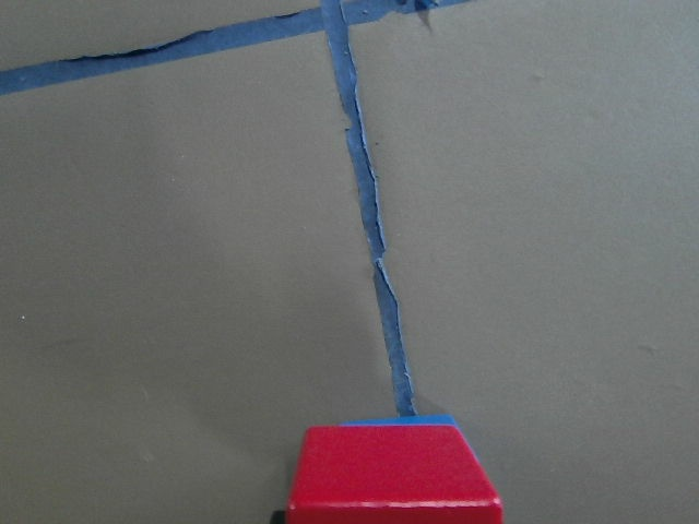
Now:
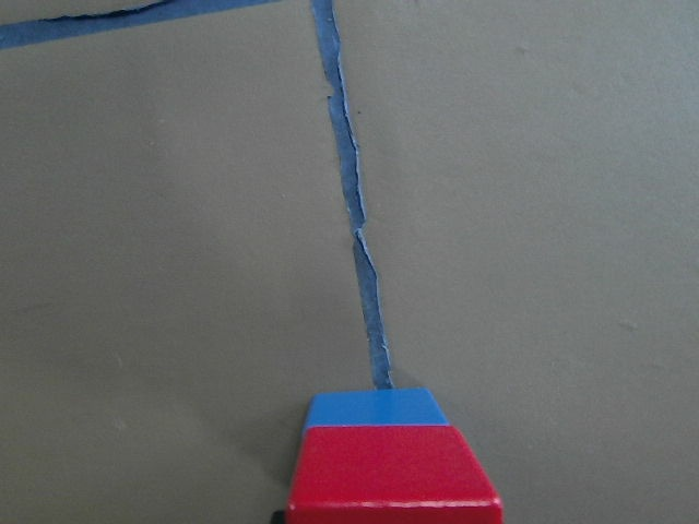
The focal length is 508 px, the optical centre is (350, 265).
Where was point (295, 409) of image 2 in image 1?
hidden
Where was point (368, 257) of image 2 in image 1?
[389, 286]
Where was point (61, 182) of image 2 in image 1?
[85, 220]
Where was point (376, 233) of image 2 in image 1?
[396, 261]
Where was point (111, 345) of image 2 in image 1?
[138, 378]
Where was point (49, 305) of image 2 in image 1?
[76, 340]
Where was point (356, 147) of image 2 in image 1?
[375, 178]
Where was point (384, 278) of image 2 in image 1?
[405, 307]
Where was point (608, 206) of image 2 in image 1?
[626, 230]
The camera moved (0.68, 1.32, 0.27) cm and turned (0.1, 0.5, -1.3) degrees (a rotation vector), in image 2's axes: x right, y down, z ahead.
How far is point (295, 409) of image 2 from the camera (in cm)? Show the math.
In image 1: hidden, so can't triangulate
Depth ≈ 21.7 cm
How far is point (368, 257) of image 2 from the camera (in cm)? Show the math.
In image 1: (389, 286)
Lens distortion: small
Corrected for the turn = (389, 286) rotated by (-0.1, -0.5, 1.3) degrees = (384, 288)
Shift in y = 288 - 257 = 31 px
Pixels from centre = 288 - 265 = 23 px
Depth = (focal length * move down - pixels from centre * move ahead) / shift = (508 * 1.32 - 23 * 0.27) / 31 = (670.56 - 6.21) / 31 = 664.35 / 31 = 21.4 cm
